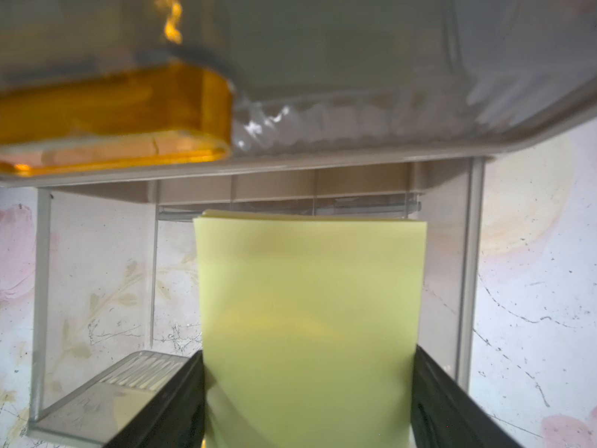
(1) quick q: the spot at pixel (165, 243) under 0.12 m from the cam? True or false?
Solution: false
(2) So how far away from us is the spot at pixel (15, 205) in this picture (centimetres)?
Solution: 31.0
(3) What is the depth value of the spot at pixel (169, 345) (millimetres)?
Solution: 266
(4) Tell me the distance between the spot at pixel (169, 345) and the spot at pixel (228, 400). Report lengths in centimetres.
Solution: 21.4
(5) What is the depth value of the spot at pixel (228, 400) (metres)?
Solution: 0.091
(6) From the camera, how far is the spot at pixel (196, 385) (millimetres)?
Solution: 84
